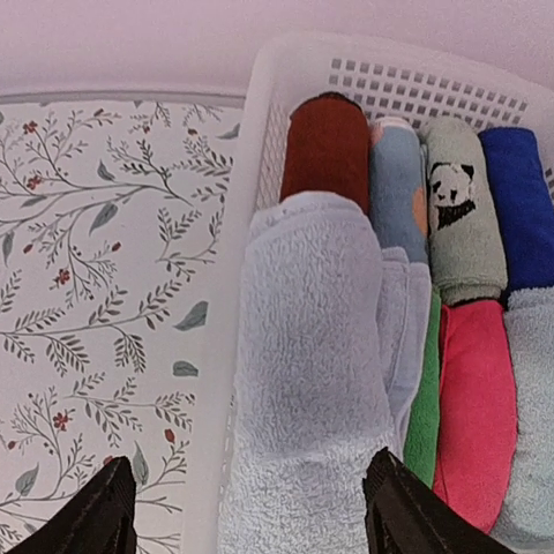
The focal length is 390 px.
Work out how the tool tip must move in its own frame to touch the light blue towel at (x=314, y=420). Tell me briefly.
Move the gripper 0.025m right, 0.021m down and 0.039m forward.
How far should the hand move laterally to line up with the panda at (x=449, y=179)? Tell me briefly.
0.142m right, more or less.
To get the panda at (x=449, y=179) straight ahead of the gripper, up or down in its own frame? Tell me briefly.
Shift up.
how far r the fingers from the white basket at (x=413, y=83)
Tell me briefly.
0.276m away.
